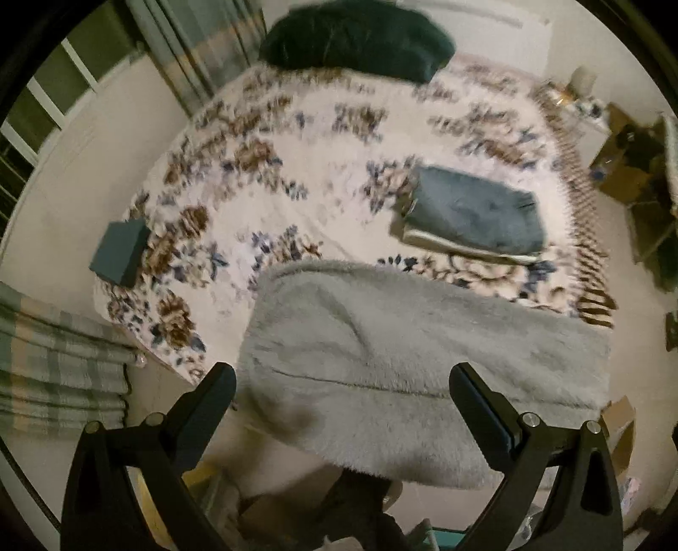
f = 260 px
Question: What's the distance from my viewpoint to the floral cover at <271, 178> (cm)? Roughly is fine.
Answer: 69 cm

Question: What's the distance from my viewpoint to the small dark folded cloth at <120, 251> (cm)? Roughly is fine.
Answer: 68 cm

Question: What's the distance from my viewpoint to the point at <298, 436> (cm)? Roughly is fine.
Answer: 47 cm

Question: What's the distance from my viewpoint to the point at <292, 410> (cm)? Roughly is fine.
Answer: 49 cm

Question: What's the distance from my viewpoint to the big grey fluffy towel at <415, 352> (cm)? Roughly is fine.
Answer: 48 cm

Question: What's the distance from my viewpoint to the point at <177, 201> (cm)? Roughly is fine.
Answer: 75 cm

